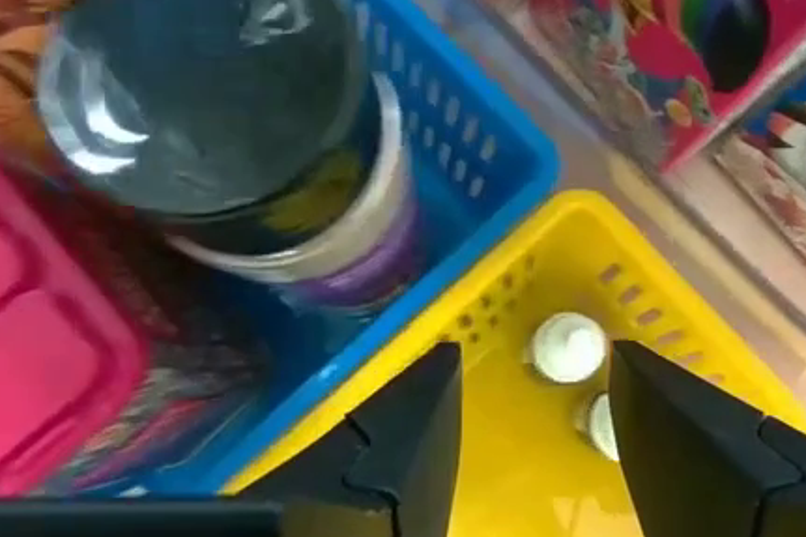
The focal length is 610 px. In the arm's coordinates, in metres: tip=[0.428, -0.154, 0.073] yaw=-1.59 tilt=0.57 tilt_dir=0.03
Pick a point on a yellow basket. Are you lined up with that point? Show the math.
Yellow basket: pixel (513, 517)
Going straight down, the gripper lands at: (539, 381)
Offset right in the picture ≈ -0.007 m
Offset up in the picture ≈ -0.038 m
Picture right, in the arm's axes = (cos(yaw), sin(yaw)) = (cos(-1.59), sin(-1.59)) = (-0.019, -1.000)
Picture up, in the arm's axes = (-sin(yaw), cos(yaw)) = (1.000, -0.019)
Move = offset right × picture right + offset up × picture up = -0.007 × (-0.019, -1.000) + (-0.038) × (1.000, -0.019) = (-0.038, 0.008) m
New position = tip + move = (0.428, -0.154) + (-0.038, 0.008) = (0.390, -0.146) m
Distance to move = √((-0.038)² + 0.008²) = 0.039 m
Lined up (within 0.02 m)? 0.039 ≥ 0.02, so no
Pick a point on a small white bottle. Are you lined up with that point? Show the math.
Small white bottle: pixel (567, 347)
Going straight down, the gripper lands at: (539, 381)
Offset right in the picture ≈ 0.006 m
Offset up in the picture ≈ 0.007 m
Picture right, in the arm's axes = (cos(yaw), sin(yaw)) = (cos(-1.59), sin(-1.59)) = (-0.019, -1.000)
Picture up, in the arm's axes = (-sin(yaw), cos(yaw)) = (1.000, -0.019)
Move = offset right × picture right + offset up × picture up = 0.006 × (-0.019, -1.000) + 0.007 × (1.000, -0.019) = (0.007, -0.006) m
New position = tip + move = (0.428, -0.154) + (0.007, -0.006) = (0.435, -0.160) m
Distance to move = √(0.007² + (-0.006)²) = 0.009 m
Lined up (within 0.02 m)? 0.009 < 0.02, so yes
